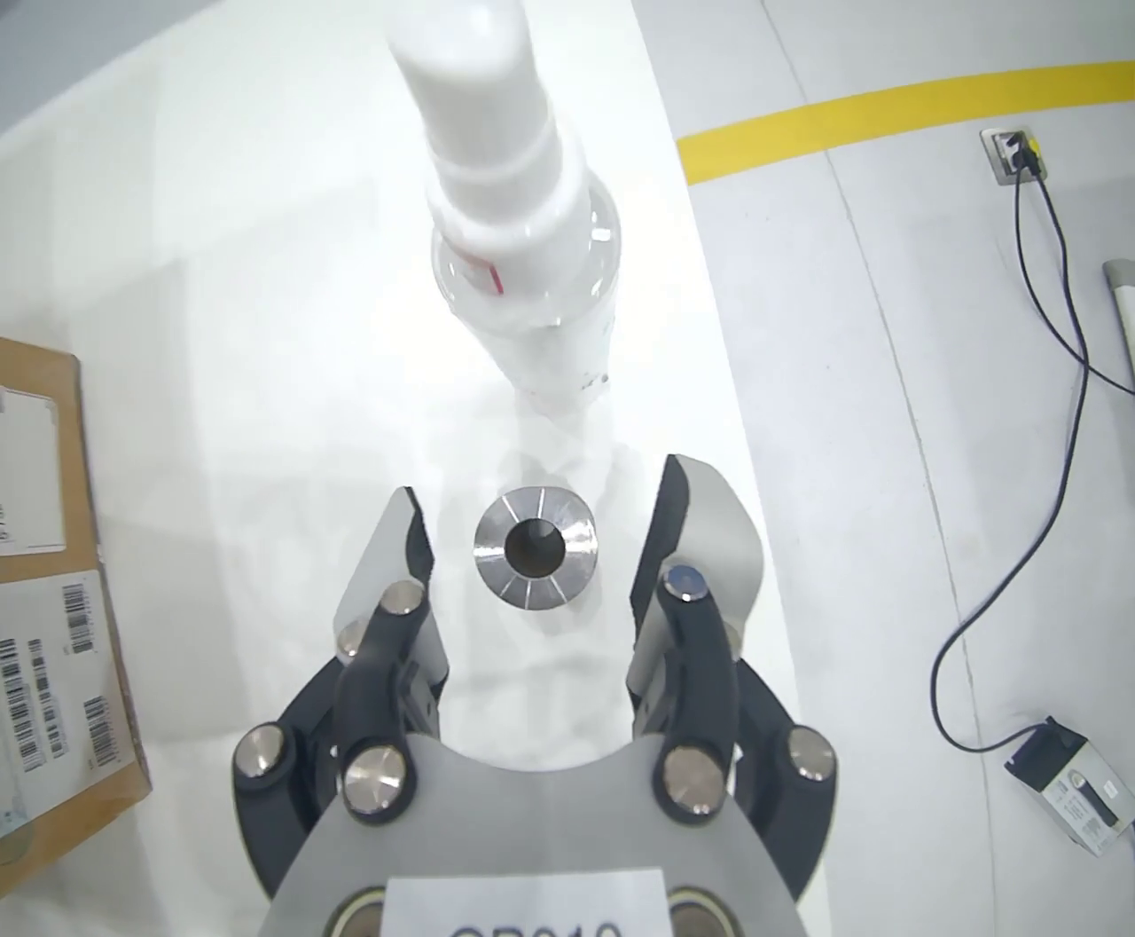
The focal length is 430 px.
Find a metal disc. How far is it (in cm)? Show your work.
Pixel: (534, 541)
Edge pixels: (473, 548), (597, 548)
Size in the image = 597 − 473 = 124 px
Physical size ≈ 3.7 cm
Depth = focal length × physical size ÷ size in the image = 430 × 3.7 ÷ 124 = 12.8 cm
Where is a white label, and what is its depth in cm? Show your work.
Pixel: (597, 902)
Edge pixels: (384, 902), (667, 902)
Size in the image = 667 − 384 = 283 px
Physical size ≈ 3.5 cm
Depth = focal length × physical size ÷ size in the image = 430 × 3.5 ÷ 283 = 5.3 cm
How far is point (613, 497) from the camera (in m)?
0.183
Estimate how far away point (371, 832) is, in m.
0.055
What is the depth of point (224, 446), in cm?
19.8
